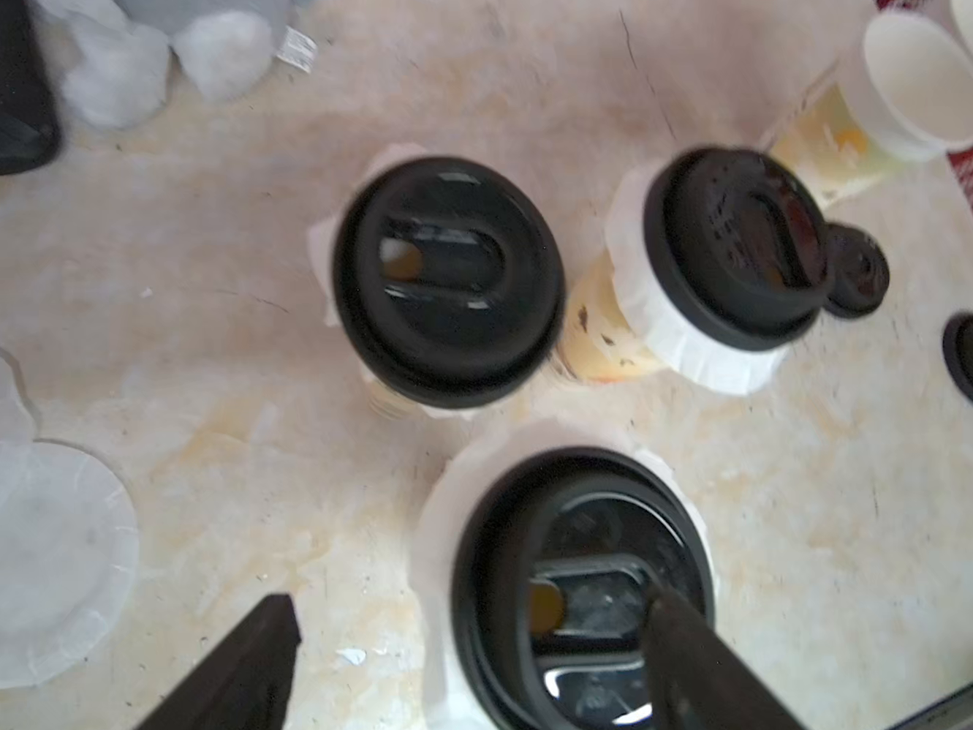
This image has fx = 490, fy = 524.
Would the black lid at (452, 309) go between two walls 20 centimetres apart? Answer yes or no. Yes
How far is the black lid at (452, 309) from me, looking through this camera? 16.4 centimetres
